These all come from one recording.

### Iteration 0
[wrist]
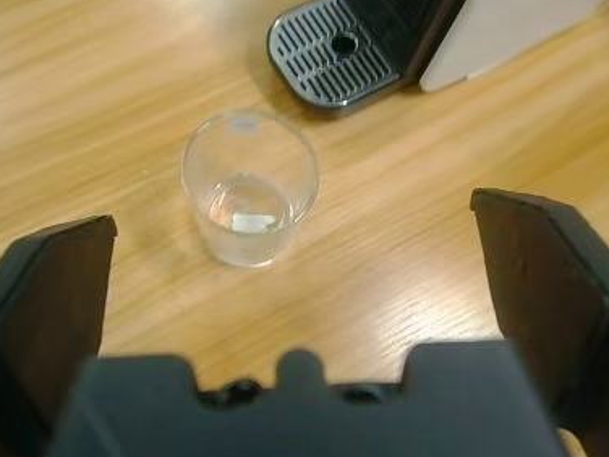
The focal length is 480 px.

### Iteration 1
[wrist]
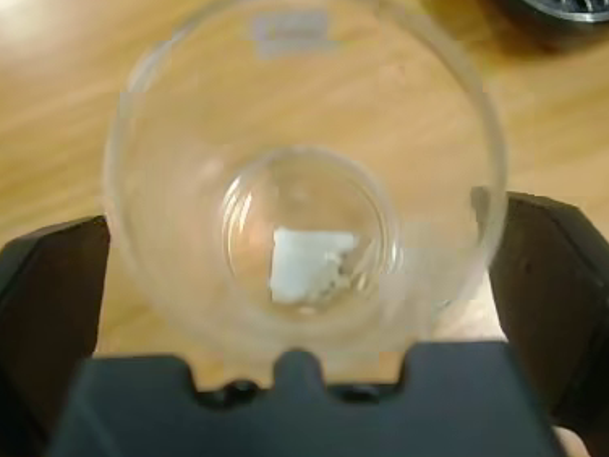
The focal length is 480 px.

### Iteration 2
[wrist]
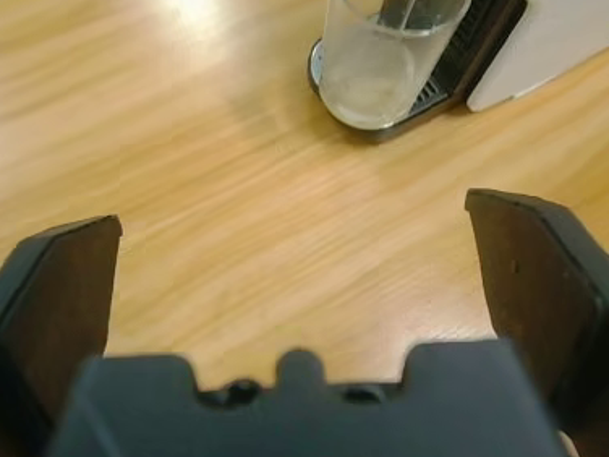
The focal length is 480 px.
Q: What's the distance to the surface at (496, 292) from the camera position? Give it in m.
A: About 0.109 metres.
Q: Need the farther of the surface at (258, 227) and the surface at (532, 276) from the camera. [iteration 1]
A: The surface at (258, 227).
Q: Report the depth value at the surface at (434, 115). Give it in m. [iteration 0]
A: About 0.370 metres.
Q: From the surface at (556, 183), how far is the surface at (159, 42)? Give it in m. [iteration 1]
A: About 0.150 metres.
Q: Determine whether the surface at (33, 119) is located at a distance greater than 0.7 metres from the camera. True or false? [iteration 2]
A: False.
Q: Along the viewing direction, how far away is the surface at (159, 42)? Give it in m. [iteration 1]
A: About 0.180 metres.
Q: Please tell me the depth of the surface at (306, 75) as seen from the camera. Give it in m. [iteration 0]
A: About 0.338 metres.
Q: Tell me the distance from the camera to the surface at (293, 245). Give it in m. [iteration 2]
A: About 0.302 metres.
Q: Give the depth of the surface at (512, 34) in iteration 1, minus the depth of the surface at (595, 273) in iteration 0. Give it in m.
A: 0.100 metres.
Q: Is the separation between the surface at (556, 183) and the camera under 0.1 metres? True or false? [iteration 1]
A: False.
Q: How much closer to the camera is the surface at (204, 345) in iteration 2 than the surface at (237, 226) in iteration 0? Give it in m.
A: 0.049 metres.
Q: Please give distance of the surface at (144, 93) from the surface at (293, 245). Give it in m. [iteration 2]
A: About 0.151 metres.
